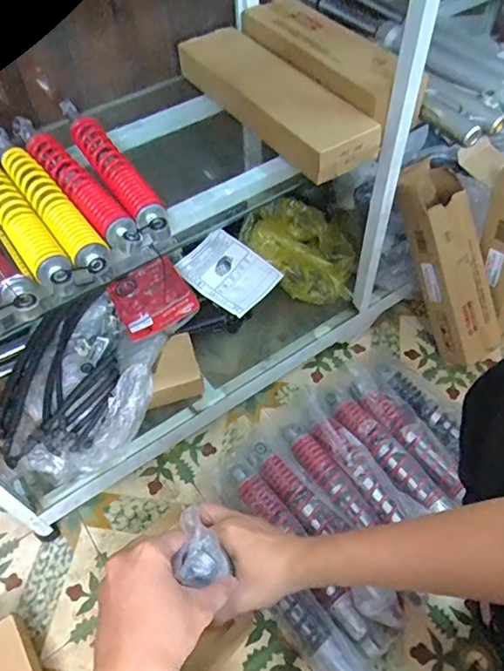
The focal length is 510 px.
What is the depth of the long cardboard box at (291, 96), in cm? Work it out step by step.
Opposite edges: (180, 42), (362, 164)
Physical size ≈ 33.8 cm
Apparent size = √((362 - 180)² + (164 - 42)²) = 219 px
Distance from the camera = focal length · physical size / apparent size = 510 · 33.8 / 219 = 78.7 cm
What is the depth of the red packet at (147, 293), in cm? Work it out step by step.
Opposite edges: (119, 319), (186, 282)
Physical size ≈ 14.6 cm
Apparent size = √((186 - 119)² + (319 - 282)²) = 77 px
Distance from the camera = focal length · physical size / apparent size = 510 · 14.6 / 77 = 96.7 cm
